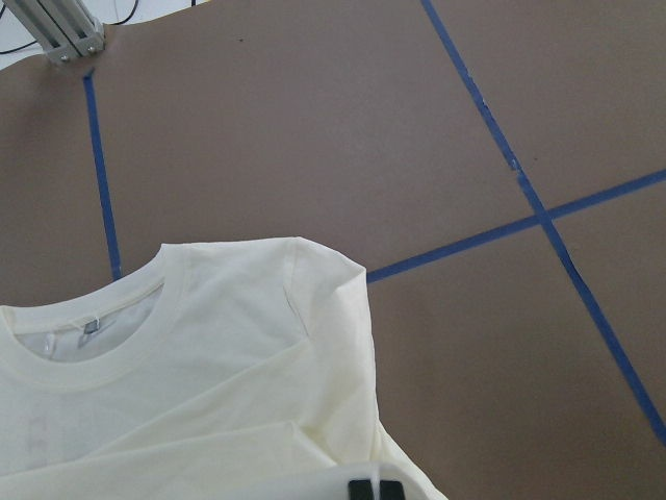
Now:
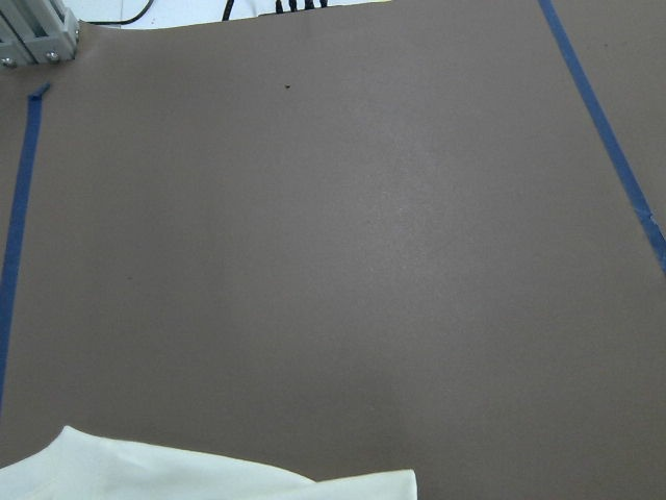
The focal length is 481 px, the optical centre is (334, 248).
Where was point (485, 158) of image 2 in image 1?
[371, 56]
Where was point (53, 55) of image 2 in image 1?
[92, 49]
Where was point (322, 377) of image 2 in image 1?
[294, 192]
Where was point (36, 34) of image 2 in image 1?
[80, 37]
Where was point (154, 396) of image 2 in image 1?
[205, 220]
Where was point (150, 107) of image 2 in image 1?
[161, 69]
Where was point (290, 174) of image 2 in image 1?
[256, 90]
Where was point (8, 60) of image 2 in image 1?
[65, 57]
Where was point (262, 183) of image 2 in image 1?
[240, 99]
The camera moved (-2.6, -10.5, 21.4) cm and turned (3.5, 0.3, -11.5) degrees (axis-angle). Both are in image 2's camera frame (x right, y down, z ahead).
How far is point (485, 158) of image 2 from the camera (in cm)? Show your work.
In image 1: (371, 56)
Lens distortion: small
Without the rotation = (371, 56) rotated by (-3.5, -0.3, 11.5) degrees = (402, 100)
Parallax in x = 402 − 485 = -83 px
Pixels from centre = 402 − 334 = 68 px
Depth = (focal length × move right − pixels from centre × move ahead) / parallax = (481 × (-2.6) − 68 × 21.4) / (-83) = (-1250.6 − 1455.2) / (-83) = -2705.8 / (-83) = 32.6 cm
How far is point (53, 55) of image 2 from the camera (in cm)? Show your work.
In image 1: (92, 49)
Lens distortion: small
Without the rotation = (92, 49) rotated by (-3.5, -0.3, 11.5) degrees = (136, 39)
Parallax in x = 136 − 53 = 83 px
Pixels from centre = 136 − 334 = -198 px
Depth = (focal length × move right − pixels from centre × move ahead) / parallax = (481 × (-2.6) − (-198) × 21.4) / 83 = (-1250.6 − (-4237.2)) / 83 = 2986.6 / 83 = 36.0 cm
